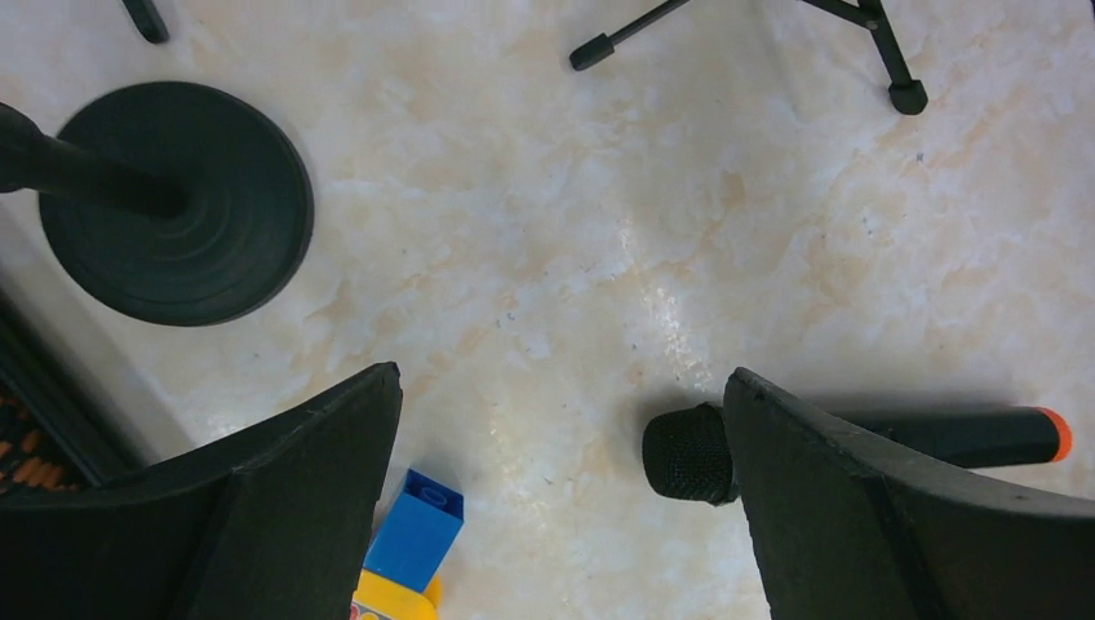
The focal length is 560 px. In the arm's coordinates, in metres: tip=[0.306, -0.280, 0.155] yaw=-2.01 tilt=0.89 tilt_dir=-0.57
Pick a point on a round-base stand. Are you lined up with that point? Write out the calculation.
Round-base stand: at (174, 200)
Spot straight below the gripper: (513, 351)
Error right in the image ≈ -0.147 m
Error up in the image ≈ 0.066 m
Image right, in the arm's axes = (cos(yaw), sin(yaw)) = (cos(-2.01), sin(-2.01)) = (-0.425, -0.905)
Image up, in the arm's axes = (-sin(yaw), cos(yaw)) = (0.905, -0.425)
Move = error right × image right + error up × image up = -0.147 × (-0.425, -0.905) + 0.066 × (0.905, -0.425) = (0.122, 0.105) m
Target = tip + move = (0.306, -0.280) + (0.122, 0.105) = (0.428, -0.175) m
Distance to move = √(0.122² + 0.105²) = 0.161 m
Lined up (within 0.02 m)? 0.161 ≥ 0.02, so no
